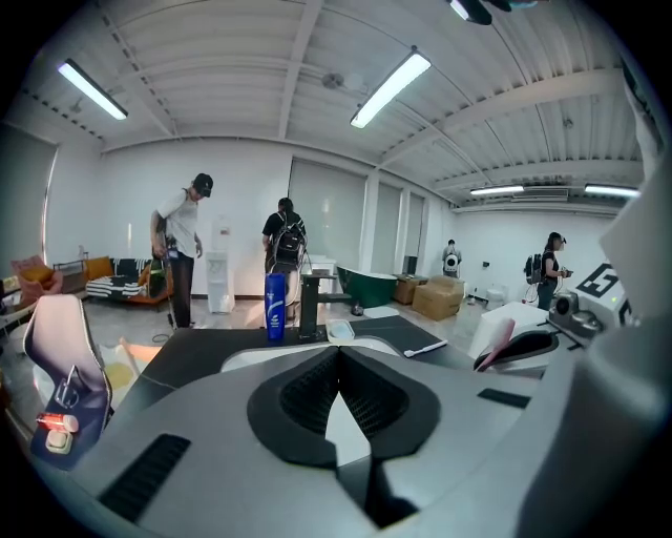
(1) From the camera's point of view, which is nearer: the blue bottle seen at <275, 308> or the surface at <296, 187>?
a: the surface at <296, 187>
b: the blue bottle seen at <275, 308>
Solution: b
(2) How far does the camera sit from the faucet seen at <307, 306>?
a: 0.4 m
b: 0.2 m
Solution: a
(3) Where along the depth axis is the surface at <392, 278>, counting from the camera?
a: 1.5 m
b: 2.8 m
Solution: b
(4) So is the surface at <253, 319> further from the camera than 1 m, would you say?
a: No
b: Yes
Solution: b
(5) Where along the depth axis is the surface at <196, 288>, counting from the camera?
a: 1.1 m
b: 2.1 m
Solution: b
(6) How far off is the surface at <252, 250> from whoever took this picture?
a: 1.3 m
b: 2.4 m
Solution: b
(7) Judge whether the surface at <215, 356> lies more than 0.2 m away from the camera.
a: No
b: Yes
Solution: b
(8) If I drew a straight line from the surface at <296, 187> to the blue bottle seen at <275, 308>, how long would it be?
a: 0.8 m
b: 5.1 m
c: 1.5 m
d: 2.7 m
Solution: d
